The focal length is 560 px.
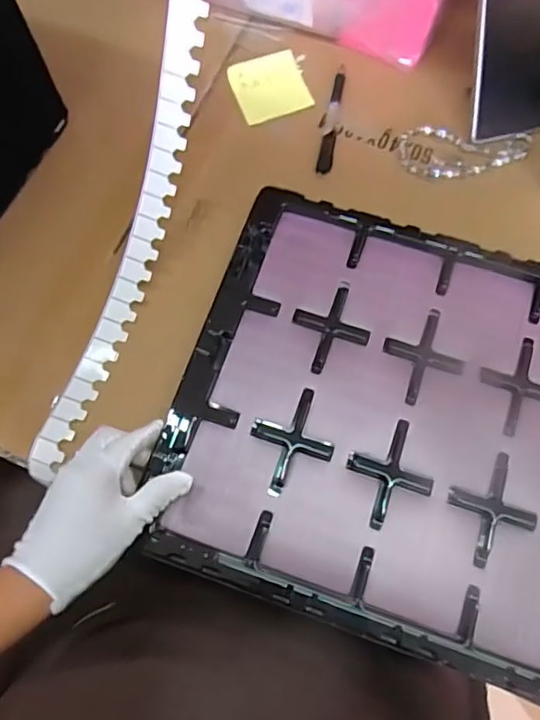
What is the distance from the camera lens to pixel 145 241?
502 mm

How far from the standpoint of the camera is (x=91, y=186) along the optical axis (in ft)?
1.84

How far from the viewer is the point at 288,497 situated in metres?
0.44

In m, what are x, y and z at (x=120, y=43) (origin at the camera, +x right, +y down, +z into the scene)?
(-0.155, -0.329, 0.583)

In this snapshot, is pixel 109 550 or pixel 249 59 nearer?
pixel 109 550

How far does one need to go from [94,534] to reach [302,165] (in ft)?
1.30

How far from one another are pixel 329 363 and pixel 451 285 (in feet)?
0.43

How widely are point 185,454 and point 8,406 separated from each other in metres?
0.18

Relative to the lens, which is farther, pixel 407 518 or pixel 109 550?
pixel 407 518

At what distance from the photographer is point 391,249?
504 mm

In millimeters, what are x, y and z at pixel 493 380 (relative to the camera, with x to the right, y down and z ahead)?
(185, 17, 464)

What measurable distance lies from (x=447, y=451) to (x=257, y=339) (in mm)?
181

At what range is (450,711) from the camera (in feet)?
1.44

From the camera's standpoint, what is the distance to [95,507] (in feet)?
1.27

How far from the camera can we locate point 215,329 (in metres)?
0.48

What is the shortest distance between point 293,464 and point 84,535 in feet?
0.54

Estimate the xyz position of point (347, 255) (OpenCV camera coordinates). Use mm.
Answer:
(71, -94, 507)

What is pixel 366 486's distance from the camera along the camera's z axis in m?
0.44

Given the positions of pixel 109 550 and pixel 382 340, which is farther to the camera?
pixel 382 340

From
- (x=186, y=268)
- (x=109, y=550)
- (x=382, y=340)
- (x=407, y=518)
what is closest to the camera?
(x=109, y=550)

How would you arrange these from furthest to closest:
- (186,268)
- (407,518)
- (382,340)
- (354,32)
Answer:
(354,32), (186,268), (382,340), (407,518)

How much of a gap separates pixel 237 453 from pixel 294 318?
12.7cm

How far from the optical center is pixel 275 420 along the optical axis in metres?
0.46
